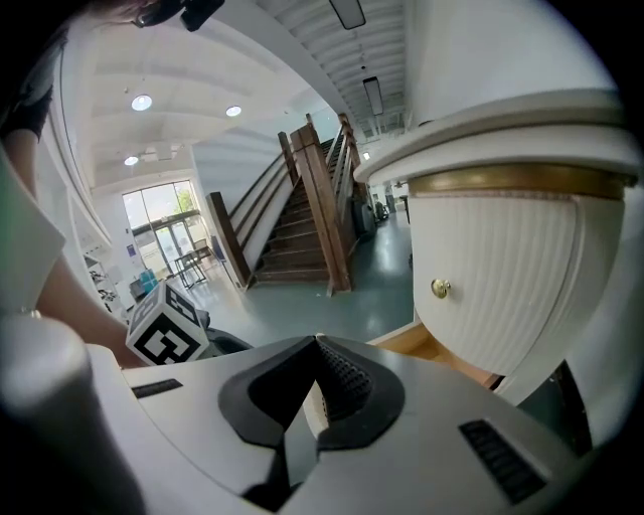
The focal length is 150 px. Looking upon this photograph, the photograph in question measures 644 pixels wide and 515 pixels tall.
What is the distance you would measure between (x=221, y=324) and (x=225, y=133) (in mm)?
2580

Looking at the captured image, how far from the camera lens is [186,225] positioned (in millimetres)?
5530

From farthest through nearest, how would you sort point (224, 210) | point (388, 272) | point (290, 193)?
point (290, 193) → point (224, 210) → point (388, 272)

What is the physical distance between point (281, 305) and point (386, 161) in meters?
1.355

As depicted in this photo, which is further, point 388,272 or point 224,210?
point 224,210

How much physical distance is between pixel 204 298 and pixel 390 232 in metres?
3.162

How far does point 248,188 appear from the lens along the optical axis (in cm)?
203.4

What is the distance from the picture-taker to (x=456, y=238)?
137 mm

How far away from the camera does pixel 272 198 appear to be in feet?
7.953

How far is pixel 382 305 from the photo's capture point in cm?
95.8

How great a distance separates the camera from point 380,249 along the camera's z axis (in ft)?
5.986

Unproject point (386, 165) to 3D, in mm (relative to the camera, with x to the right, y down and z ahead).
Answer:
(72, -103, 141)

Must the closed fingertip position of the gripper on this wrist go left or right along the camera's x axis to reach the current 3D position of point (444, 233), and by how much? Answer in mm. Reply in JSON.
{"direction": "right", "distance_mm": 158}

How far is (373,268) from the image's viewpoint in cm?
146.1

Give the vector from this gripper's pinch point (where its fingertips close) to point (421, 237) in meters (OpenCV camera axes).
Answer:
(0.161, -0.087, 0.098)

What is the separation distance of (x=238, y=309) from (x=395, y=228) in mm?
2650

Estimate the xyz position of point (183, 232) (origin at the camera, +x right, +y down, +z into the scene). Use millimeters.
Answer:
(-6170, -1253, 5469)

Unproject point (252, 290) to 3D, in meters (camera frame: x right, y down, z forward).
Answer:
(-0.855, 0.376, 1.806)

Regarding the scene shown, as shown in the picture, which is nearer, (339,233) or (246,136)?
(339,233)

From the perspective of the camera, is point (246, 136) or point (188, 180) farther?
point (188, 180)

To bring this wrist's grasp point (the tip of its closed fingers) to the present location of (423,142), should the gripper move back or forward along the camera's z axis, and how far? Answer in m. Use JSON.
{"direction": "back", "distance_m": 0.027}

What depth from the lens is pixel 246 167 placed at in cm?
200.9

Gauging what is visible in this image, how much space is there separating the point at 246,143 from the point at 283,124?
1.560 metres

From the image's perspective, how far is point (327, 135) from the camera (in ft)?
13.283

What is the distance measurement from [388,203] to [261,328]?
16.908 ft

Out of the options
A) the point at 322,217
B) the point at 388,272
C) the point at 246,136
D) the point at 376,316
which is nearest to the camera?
the point at 376,316

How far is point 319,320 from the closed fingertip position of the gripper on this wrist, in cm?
97.5
